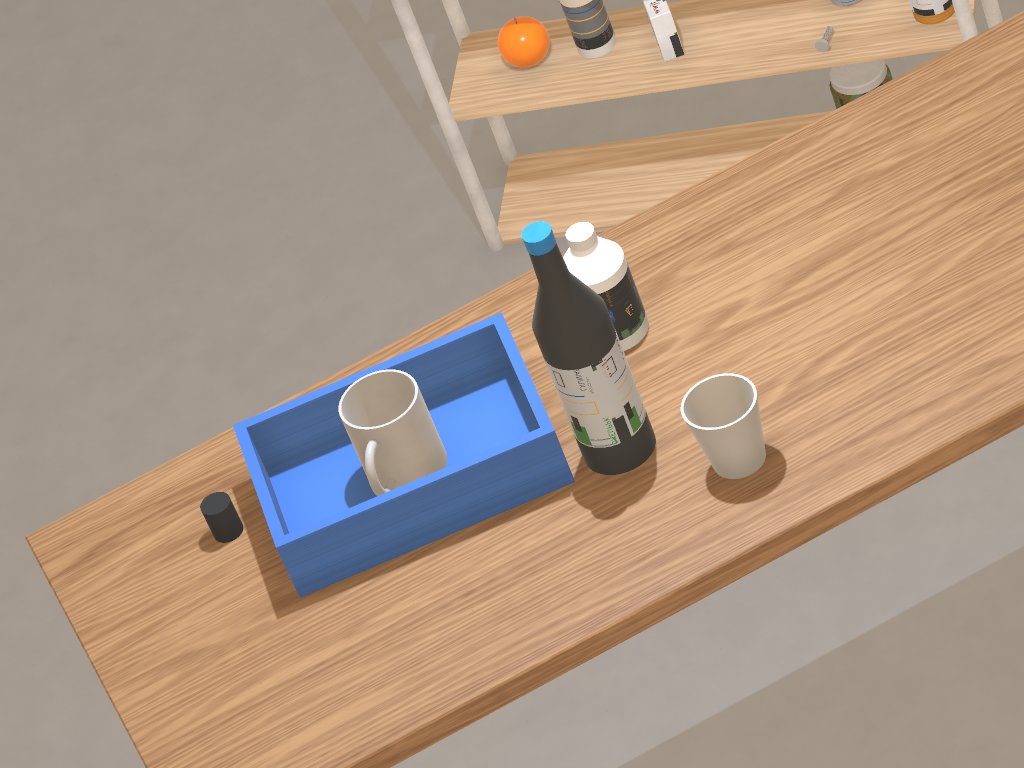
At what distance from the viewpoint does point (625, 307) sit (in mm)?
4226

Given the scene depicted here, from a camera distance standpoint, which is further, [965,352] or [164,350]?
[164,350]

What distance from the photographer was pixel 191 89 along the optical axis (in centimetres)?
617.5

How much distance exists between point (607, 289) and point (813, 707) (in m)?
0.913

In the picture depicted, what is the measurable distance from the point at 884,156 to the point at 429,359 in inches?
21.22

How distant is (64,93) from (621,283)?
7.303 ft

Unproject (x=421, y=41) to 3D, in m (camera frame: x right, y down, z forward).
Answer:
(-0.120, -0.454, 5.456)

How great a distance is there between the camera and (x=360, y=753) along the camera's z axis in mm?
3955

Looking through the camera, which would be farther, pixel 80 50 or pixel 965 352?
pixel 80 50

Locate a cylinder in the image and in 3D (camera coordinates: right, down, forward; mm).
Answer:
[221,517], at (-296, 136, 4200)

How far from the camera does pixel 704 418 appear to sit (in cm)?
408.2

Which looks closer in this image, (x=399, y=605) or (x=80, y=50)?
(x=399, y=605)

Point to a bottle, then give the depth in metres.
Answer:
[607,280], 4.194 metres

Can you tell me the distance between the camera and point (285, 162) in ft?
19.626

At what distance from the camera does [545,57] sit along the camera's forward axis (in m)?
5.585

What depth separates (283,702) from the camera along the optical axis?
13.237ft

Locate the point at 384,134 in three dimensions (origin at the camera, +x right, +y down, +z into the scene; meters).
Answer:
(-0.185, -0.361, 5.962)

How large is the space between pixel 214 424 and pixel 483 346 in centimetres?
142.2

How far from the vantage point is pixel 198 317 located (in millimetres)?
5787
